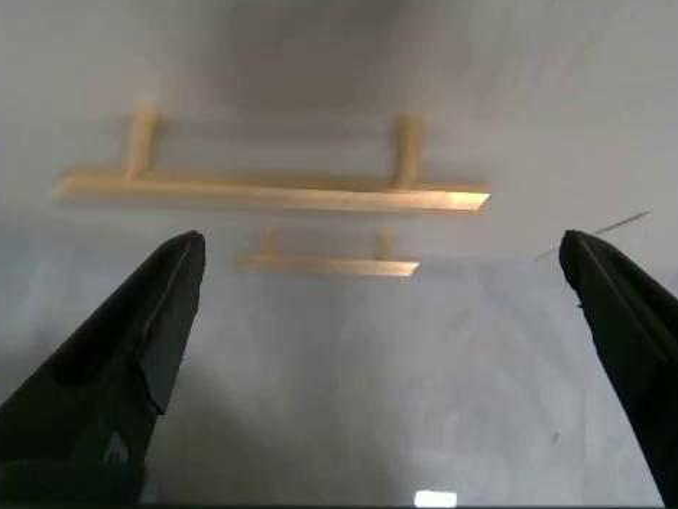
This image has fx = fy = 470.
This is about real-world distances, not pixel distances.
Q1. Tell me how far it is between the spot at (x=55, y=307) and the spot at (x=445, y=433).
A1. 51.7 cm

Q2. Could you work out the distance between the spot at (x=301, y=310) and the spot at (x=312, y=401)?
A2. 11.2 cm

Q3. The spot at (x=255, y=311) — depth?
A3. 59.2 cm

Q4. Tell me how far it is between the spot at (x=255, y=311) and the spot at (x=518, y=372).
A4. 32.9 cm

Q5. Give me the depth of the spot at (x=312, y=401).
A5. 57.9 cm

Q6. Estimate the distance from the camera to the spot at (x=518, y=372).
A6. 56.1 cm

